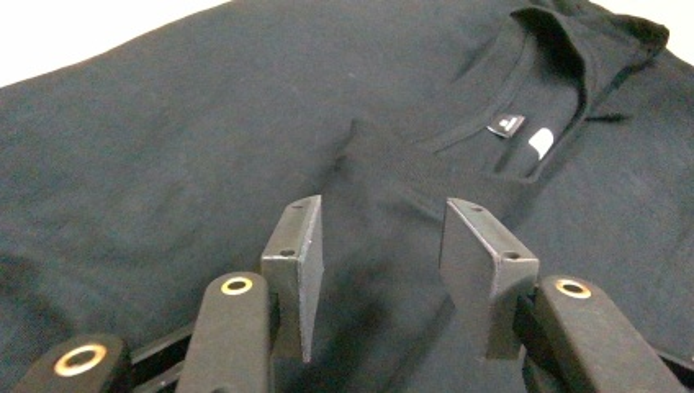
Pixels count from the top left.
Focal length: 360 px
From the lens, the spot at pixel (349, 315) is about 145 millimeters away.
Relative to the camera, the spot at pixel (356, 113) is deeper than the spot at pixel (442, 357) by 65 millimeters.
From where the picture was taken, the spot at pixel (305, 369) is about 122 millimeters away.
